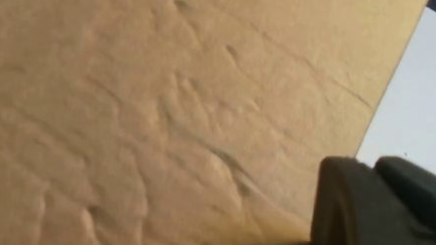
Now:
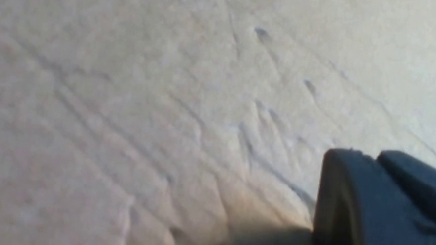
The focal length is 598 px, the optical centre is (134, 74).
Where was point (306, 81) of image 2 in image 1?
[228, 46]
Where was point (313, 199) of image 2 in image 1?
[234, 160]
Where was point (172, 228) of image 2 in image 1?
[89, 207]
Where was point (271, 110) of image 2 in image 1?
[191, 79]
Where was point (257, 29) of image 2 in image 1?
[176, 1]
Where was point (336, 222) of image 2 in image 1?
on the gripper
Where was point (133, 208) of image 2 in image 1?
[48, 193]
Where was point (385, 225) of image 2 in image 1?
on the gripper
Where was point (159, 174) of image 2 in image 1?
[75, 156]
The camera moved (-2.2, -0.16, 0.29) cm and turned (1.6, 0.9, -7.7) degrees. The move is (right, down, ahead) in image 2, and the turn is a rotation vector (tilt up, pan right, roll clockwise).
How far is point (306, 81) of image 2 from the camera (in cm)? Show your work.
Same point in image 1: (228, 46)
Lens distortion: small
Without the rotation = (228, 46) rotated by (-1.6, -0.9, 7.7) degrees = (220, 75)
Shift in x = 220 - 306 = -86 px
Pixels from centre = 220 - 134 = 86 px
Depth = (focal length * move right - pixels from centre * move ahead) / shift = (598 * (-2.2) - 86 * 0.29) / (-86) = (-1315.6 - 24.94) / (-86) = -1340.54 / (-86) = 15.6 cm
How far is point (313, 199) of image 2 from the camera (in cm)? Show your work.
Same point in image 1: (234, 160)
Lens distortion: small
Without the rotation = (234, 160) rotated by (-1.6, -0.9, 7.7) degrees = (211, 189)
Shift in x = 211 - 313 = -102 px
Pixels from centre = 211 - 134 = 77 px
Depth = (focal length * move right - pixels from centre * move ahead) / shift = (598 * (-2.2) - 77 * 0.29) / (-102) = (-1315.6 - 22.33) / (-102) = -1337.93 / (-102) = 13.1 cm
